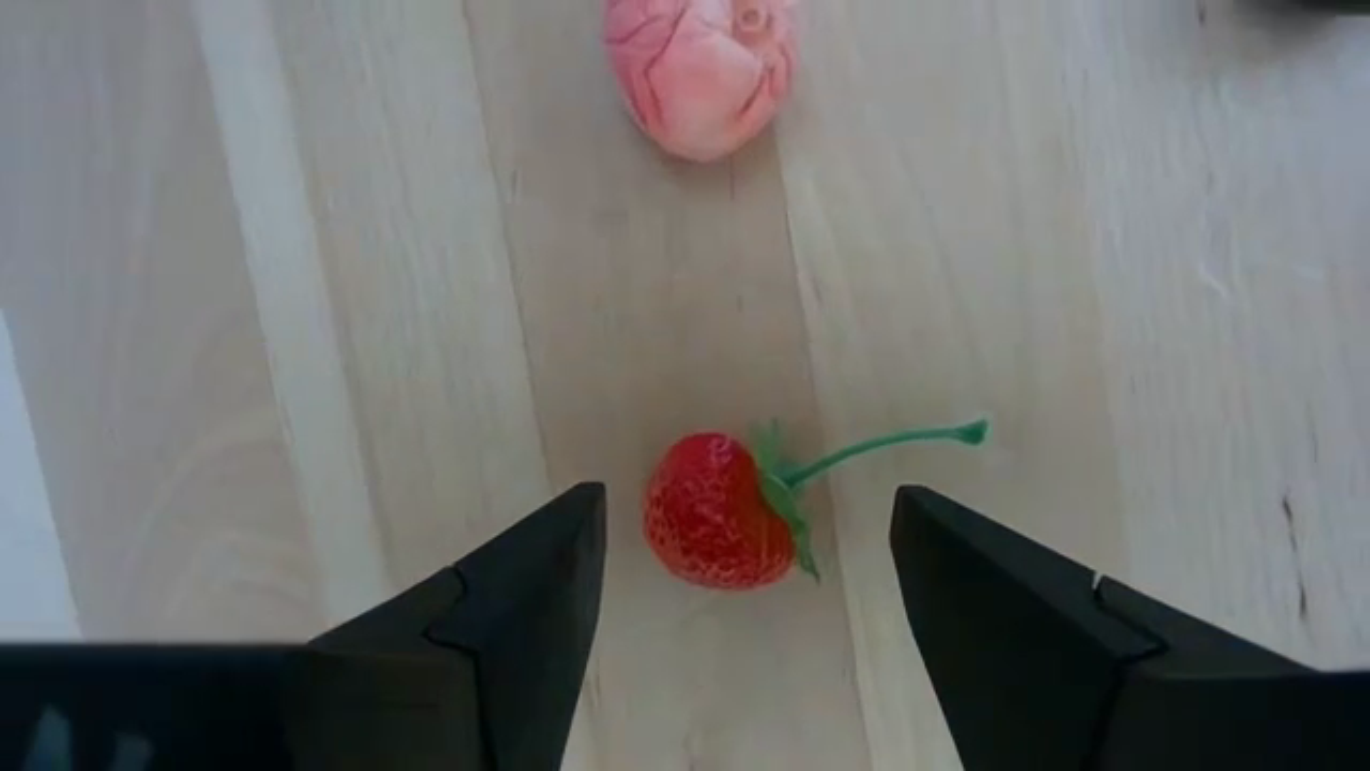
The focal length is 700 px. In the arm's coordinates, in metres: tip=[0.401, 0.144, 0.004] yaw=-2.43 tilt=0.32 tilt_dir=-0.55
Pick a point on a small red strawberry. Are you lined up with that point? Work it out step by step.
Small red strawberry: at (724, 525)
Spot straight below the gripper: (754, 513)
Error right in the image ≈ -0.006 m
Error up in the image ≈ -0.002 m
Image right, in the arm's axes = (cos(yaw), sin(yaw)) = (cos(-2.43), sin(-2.43)) = (-0.757, -0.653)
Image up, in the arm's axes = (-sin(yaw), cos(yaw)) = (0.653, -0.757)
Move = error right × image right + error up × image up = -0.006 × (-0.757, -0.653) + (-0.002) × (0.653, -0.757) = (0.003, 0.005) m
Target = tip + move = (0.401, 0.144) + (0.003, 0.005) = (0.404, 0.149) m
Distance to move = √(0.003² + 0.005²) = 0.006 m
Lined up (within 0.02 m)? 0.006 < 0.02, so yes
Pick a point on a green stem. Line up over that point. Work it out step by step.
Green stem: at (968, 435)
Spot straight below the gripper: (754, 513)
Error right in the image ≈ 0.033 m
Error up in the image ≈ 0.012 m
Image right, in the arm's axes = (cos(yaw), sin(yaw)) = (cos(-2.43), sin(-2.43)) = (-0.757, -0.653)
Image up, in the arm's axes = (-sin(yaw), cos(yaw)) = (0.653, -0.757)
Move = error right × image right + error up × image up = 0.033 × (-0.757, -0.653) + 0.012 × (0.653, -0.757) = (-0.017, -0.031) m
Target = tip + move = (0.401, 0.144) + (-0.017, -0.031) = (0.384, 0.113) m
Distance to move = √((-0.017)² + (-0.031)²) = 0.035 m
Lined up already (within 0.02 m)? 0.035 ≥ 0.02, so no
